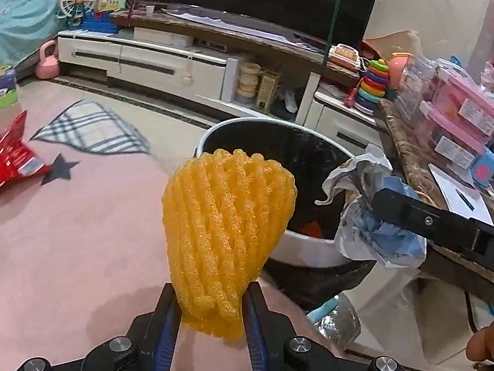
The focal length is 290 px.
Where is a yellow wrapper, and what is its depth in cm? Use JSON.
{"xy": [228, 207], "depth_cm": 11.0}
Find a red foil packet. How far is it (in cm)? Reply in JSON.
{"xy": [7, 160], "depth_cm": 20.8}
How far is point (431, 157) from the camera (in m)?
0.52
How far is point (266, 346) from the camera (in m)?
0.08
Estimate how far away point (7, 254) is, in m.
0.19
